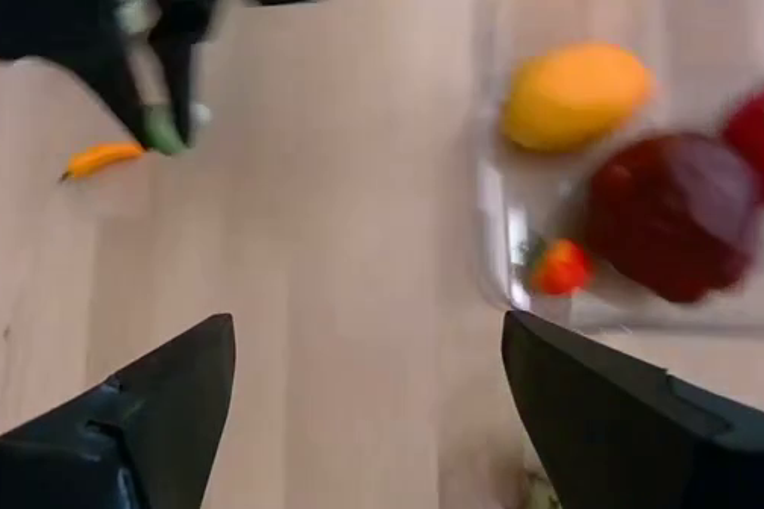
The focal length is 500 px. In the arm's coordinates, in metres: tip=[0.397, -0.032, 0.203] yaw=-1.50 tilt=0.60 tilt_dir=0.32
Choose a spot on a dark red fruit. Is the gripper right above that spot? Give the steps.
Dark red fruit: pixel (676, 212)
Going straight down, the gripper lands at: (388, 357)
Error right in the picture ≈ 0.133 m
Error up in the picture ≈ 0.063 m
Picture right, in the arm's axes = (cos(yaw), sin(yaw)) = (cos(-1.50), sin(-1.50)) = (0.071, -0.997)
Picture up, in the arm's axes = (-sin(yaw), cos(yaw)) = (0.997, 0.071)
Move = error right * picture right + error up * picture up = 0.133 * (0.071, -0.997) + 0.063 * (0.997, 0.071) = (0.072, -0.128) m
Target = tip + move = (0.397, -0.032) + (0.072, -0.128) = (0.469, -0.160) m
Distance to move = sqrt(0.072^2 + (-0.128)^2) = 0.147 m
Lined up (within 0.02 m)? 0.147 >= 0.02, so no
